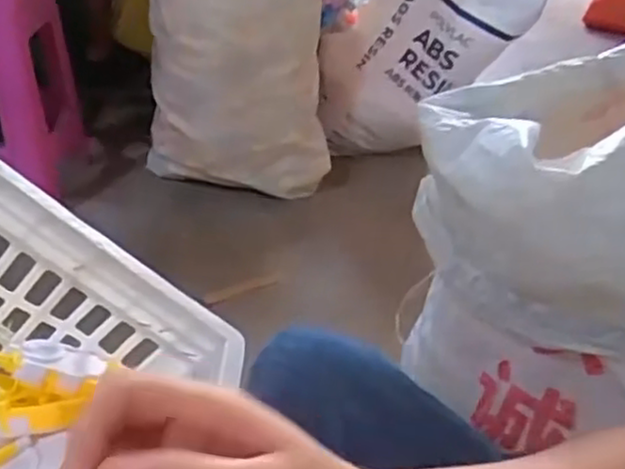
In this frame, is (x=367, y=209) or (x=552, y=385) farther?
(x=367, y=209)

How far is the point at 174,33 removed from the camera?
133.4 cm

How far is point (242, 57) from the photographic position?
1.317m

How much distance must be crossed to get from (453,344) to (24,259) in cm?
41.0

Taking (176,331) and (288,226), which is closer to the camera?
(176,331)

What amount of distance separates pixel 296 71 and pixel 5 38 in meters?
0.573

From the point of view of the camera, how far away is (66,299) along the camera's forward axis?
66.5cm

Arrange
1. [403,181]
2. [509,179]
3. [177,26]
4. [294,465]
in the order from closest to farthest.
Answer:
[294,465] < [509,179] < [177,26] < [403,181]

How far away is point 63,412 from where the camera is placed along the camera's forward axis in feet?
1.968

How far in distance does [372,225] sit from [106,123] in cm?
69.8

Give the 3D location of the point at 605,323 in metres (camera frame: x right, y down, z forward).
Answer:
(0.211, 0.065, 0.571)

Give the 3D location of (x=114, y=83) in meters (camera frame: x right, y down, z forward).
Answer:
(-0.487, -0.372, 1.693)

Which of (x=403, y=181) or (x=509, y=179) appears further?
(x=403, y=181)

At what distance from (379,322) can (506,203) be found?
869 mm

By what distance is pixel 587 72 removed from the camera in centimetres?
64.7

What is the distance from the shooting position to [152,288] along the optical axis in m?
0.662

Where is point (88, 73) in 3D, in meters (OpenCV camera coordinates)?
(-0.546, -0.392, 1.667)

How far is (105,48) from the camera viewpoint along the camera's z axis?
5.457 ft

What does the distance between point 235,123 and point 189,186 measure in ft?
0.685

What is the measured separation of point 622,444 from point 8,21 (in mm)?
1298

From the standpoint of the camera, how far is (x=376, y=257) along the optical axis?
1.474 meters

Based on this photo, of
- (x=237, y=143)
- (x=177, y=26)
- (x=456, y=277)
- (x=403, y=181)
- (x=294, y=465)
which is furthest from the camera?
(x=403, y=181)

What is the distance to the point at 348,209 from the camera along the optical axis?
1.587m
